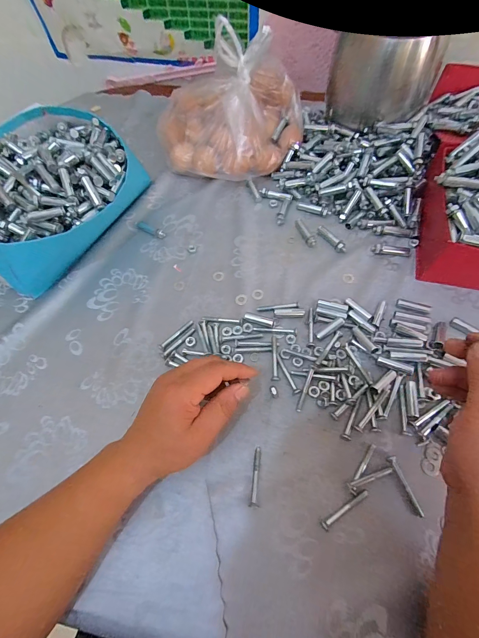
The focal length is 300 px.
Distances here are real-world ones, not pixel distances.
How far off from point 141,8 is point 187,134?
12.49 inches

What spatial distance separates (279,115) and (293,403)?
19.07 inches

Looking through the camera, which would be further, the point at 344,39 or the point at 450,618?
the point at 344,39

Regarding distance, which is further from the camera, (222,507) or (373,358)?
(373,358)

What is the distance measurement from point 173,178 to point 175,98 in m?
0.126

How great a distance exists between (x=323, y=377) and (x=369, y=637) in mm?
227

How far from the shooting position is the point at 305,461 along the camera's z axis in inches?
12.82

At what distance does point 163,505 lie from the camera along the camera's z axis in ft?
1.027

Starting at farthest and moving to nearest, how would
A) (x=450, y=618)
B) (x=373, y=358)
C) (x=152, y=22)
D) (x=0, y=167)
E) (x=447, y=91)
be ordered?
(x=152, y=22) > (x=447, y=91) > (x=0, y=167) > (x=373, y=358) > (x=450, y=618)

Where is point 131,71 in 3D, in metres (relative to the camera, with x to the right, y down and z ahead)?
(-0.245, -0.564, 0.687)

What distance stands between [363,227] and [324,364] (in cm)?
23.0

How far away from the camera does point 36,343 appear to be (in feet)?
1.328

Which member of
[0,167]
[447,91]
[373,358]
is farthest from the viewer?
[447,91]

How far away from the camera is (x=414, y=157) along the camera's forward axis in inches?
17.75

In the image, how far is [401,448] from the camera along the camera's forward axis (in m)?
0.321

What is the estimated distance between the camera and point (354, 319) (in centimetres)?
38.6

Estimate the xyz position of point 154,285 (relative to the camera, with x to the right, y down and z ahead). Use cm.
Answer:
(-12.3, -4.8, 43.7)

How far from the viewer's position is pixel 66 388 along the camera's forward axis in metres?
0.373

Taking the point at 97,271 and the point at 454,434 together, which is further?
the point at 97,271

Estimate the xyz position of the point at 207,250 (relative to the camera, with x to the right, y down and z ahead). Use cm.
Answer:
(-4.8, -10.4, 45.9)

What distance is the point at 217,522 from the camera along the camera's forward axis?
300mm

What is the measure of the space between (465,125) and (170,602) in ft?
2.236

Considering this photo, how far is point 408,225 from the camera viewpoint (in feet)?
1.450
